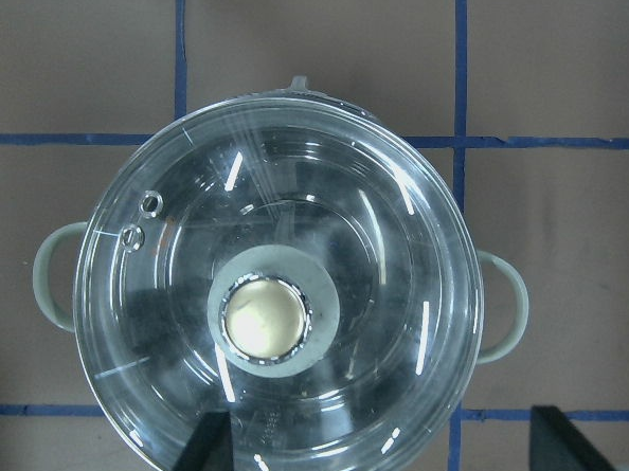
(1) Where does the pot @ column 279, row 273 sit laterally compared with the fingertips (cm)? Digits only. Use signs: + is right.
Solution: -4.2
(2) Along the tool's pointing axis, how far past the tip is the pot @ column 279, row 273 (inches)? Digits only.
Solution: 3.1
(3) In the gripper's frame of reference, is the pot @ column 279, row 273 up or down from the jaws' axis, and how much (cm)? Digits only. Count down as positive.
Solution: -3.6
